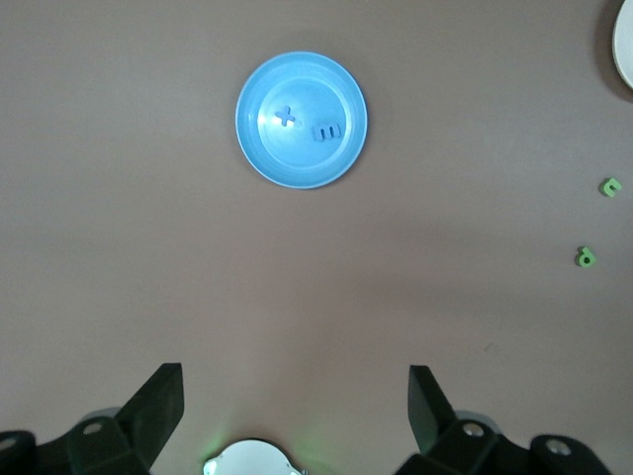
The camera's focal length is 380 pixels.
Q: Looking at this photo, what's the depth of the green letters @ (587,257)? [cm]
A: about 63.4 centimeters
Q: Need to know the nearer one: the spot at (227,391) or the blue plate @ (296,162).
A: the blue plate @ (296,162)
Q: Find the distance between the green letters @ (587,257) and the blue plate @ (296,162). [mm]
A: about 507 millimeters
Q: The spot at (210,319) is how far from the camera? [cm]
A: about 67.2 centimeters
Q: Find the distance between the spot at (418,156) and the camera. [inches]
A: about 24.0 inches
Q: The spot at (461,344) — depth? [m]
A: about 0.674 meters
